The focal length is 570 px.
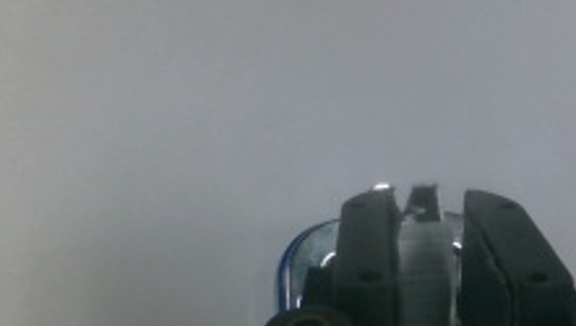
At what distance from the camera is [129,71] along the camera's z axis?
7.30 inches

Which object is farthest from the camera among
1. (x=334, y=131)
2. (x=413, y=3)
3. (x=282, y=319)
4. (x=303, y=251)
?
(x=413, y=3)

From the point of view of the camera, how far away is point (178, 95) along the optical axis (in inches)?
7.08

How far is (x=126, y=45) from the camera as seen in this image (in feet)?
0.62

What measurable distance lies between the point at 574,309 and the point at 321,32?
0.452 ft

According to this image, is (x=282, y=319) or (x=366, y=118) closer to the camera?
(x=282, y=319)

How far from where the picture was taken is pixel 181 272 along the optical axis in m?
0.15

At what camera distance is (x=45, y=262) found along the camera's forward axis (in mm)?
156

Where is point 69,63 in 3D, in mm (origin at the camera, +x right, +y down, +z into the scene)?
(-66, -30, 188)

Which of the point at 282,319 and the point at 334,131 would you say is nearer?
the point at 282,319

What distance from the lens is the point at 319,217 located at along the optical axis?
0.511 ft

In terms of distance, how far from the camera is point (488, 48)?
181 mm

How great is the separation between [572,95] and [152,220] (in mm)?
132

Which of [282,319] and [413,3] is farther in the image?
[413,3]

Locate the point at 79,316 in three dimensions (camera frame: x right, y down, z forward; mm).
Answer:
(-51, 39, 148)

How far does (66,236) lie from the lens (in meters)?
0.16

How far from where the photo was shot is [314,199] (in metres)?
0.16

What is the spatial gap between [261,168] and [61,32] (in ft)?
0.27

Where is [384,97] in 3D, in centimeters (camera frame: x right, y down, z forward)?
(3.0, -2.0, 17.4)

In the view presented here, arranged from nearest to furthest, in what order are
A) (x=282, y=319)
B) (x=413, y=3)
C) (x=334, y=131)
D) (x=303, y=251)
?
1. (x=282, y=319)
2. (x=303, y=251)
3. (x=334, y=131)
4. (x=413, y=3)

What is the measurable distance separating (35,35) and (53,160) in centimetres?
4.7

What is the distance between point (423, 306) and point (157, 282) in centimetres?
8.5

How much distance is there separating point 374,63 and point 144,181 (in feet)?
0.25
